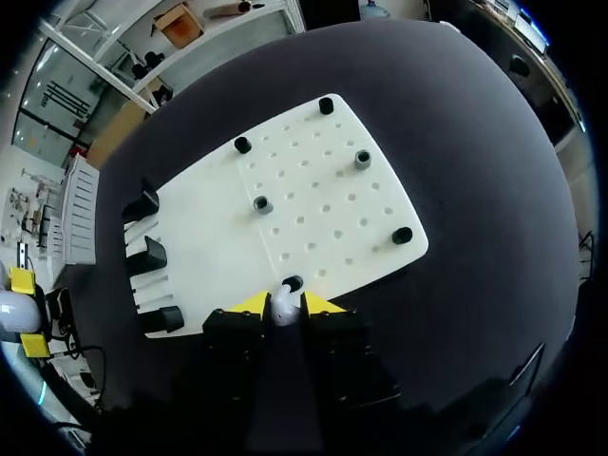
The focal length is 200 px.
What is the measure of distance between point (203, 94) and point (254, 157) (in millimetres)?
160

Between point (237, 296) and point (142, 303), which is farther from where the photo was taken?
point (142, 303)

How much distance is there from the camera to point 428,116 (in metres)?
0.141

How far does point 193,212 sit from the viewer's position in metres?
0.173

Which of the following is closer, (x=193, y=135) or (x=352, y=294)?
(x=352, y=294)

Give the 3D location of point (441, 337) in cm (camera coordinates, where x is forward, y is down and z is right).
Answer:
(10.6, 9.2, 11.8)

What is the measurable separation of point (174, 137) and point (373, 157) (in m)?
0.237

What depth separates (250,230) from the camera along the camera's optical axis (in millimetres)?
155

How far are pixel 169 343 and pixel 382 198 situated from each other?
0.249 metres

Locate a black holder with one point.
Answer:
[293,283]

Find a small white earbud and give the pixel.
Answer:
(283, 313)

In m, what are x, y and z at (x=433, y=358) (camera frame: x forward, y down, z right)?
(0.103, 0.111, 0.114)

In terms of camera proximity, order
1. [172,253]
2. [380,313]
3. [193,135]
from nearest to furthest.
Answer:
[380,313] < [172,253] < [193,135]

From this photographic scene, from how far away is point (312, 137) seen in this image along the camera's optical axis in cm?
15.9

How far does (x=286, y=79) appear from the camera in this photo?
0.615 ft

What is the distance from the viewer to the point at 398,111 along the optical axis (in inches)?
5.88

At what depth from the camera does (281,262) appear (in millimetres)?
144

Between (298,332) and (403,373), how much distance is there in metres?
0.096

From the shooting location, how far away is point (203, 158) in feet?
0.602
